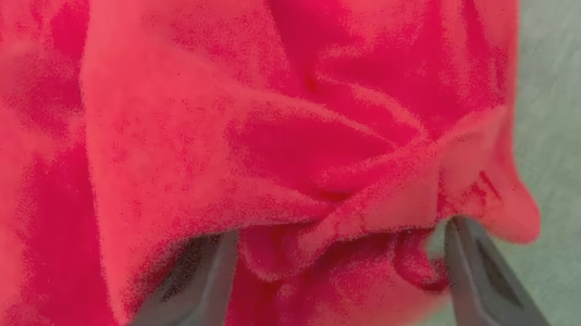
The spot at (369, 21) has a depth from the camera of 5.0 in.
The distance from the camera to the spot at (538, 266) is 5.3 in.
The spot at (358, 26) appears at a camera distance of 5.0 in.
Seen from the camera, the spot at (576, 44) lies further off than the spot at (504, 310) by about 1.9 in.
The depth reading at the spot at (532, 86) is 5.3 in.
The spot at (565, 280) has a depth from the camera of 5.3 in.
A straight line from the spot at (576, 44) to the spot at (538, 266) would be 2.3 in long.
